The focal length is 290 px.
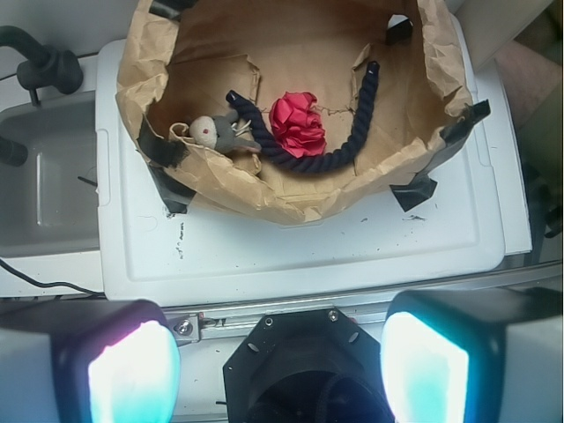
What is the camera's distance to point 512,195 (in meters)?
0.292

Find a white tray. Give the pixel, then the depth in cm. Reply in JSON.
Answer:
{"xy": [308, 248], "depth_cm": 28.9}

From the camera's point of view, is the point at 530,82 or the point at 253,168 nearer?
the point at 253,168

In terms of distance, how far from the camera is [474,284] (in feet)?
0.929

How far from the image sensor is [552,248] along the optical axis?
1.932ft

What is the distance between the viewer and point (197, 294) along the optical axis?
28.7 cm

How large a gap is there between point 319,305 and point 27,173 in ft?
1.205

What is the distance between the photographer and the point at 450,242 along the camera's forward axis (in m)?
0.287

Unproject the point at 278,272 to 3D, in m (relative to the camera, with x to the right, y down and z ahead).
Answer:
(0.011, 0.056, 0.287)

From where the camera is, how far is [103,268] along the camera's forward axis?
29.3 cm

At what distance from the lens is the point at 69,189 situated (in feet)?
1.056

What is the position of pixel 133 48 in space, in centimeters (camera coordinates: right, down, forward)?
(-9.4, -11.7, 19.5)

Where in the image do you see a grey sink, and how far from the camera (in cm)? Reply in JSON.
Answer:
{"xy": [43, 177], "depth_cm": 32.6}

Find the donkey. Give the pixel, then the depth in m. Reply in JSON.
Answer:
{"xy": [216, 132], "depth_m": 0.258}

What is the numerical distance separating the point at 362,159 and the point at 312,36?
142 millimetres

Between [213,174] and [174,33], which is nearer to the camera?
[213,174]

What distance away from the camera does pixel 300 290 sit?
285 millimetres

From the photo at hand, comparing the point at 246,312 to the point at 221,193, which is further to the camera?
the point at 246,312

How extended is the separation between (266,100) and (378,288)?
0.730 feet

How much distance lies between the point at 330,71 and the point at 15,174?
0.386 m
